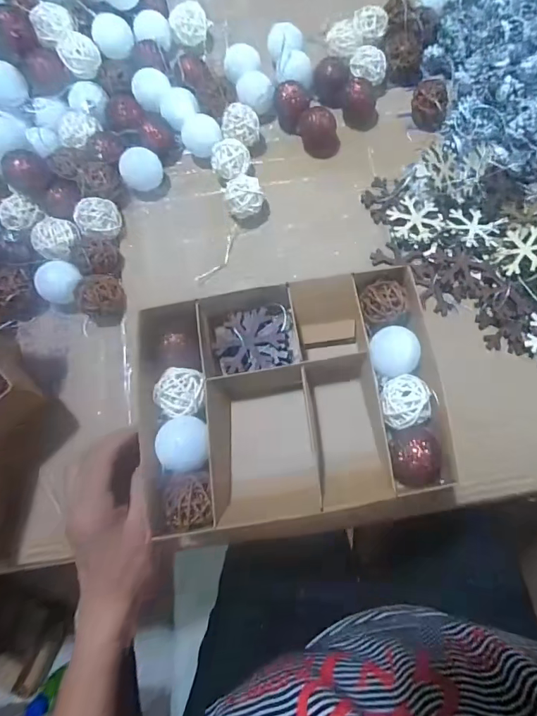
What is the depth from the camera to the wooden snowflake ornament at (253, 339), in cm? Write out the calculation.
Edges: (213, 338), (291, 338)
True span parallel to the image plane ≈ 6.0 cm
Apparent span = 291 - 213 = 78 px
Focal length ≈ 440 px
Distance = focal length × true span / apparent span = 440 × 6.0 / 78 = 33.8 cm
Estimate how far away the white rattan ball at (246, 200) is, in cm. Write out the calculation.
Edges: (237, 176), (252, 216)
True span parallel to the image plane ≈ 4.2 cm
Apparent span = √((252 - 237)² + (216 - 176)²) = 43 px
Distance = focal length × true span / apparent span = 440 × 4.2 / 43 = 43.0 cm
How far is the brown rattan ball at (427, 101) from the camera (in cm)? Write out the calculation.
Edges: (430, 78), (430, 132)
True span parallel to the image plane ≈ 5.6 cm
Apparent span = 132 - 78 = 54 px
Distance = focal length × true span / apparent span = 440 × 5.6 / 54 = 45.6 cm
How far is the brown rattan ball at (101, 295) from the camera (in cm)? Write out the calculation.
Edges: (76, 297), (126, 298)
True span parallel to the image plane ≈ 4.5 cm
Apparent span = √((126 - 76)² + (298 - 297)²) = 50 px
Distance = focal length × true span / apparent span = 440 × 4.5 / 50 = 39.6 cm
